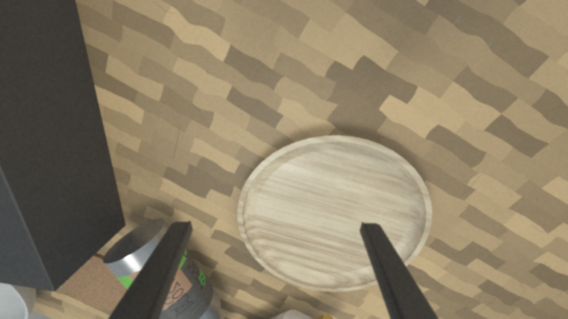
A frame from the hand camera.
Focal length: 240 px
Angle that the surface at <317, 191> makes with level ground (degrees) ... 0
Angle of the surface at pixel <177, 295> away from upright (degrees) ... 42
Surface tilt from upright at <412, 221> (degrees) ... 67
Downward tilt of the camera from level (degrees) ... 66
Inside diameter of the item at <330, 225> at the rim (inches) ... 6
